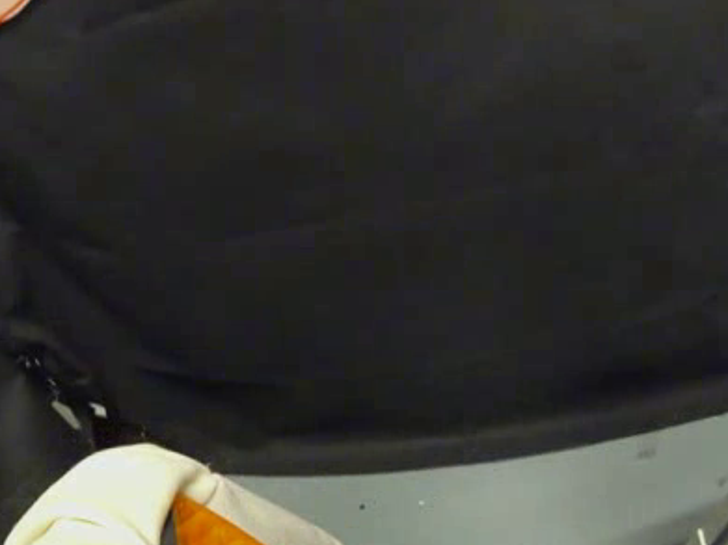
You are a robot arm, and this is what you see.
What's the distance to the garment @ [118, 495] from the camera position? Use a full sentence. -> Seen from the camera, the garment @ [118, 495] lies at a depth of 12.5 cm.
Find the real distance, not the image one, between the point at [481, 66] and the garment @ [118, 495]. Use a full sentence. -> The straight-line distance between the point at [481, 66] and the garment @ [118, 495] is 69.5 cm.
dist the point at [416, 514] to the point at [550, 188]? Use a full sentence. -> Between the point at [416, 514] and the point at [550, 188], the distance is 66.8 cm.
